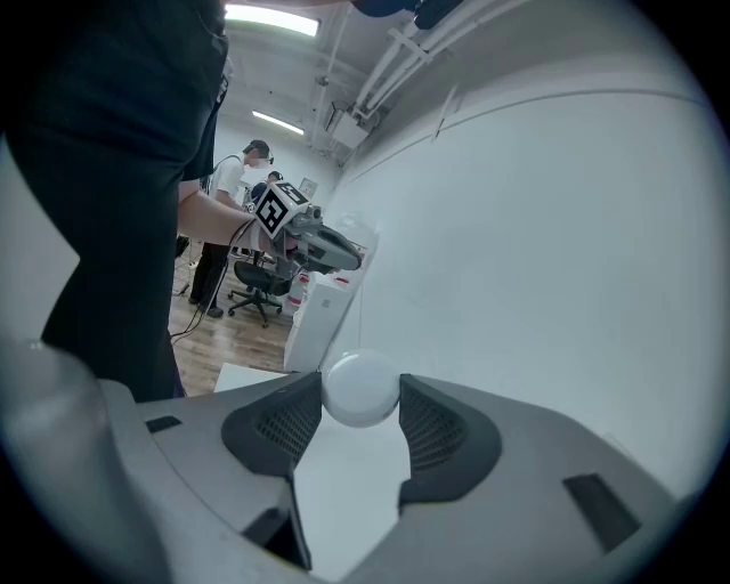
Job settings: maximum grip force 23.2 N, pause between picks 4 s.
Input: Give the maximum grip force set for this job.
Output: The maximum grip force is 23.2 N.
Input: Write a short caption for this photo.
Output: Gripper at work in a busy room
Input: Estimate, in the real 3D scene, the distance from the surface at [299, 367] to the point near [361, 388]. (in centimeters)
Output: ~155.2 centimeters.
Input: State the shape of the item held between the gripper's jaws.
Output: It looks round.
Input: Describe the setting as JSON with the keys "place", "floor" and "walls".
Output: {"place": "indoor workspace", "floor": "wood-look", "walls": "white"}
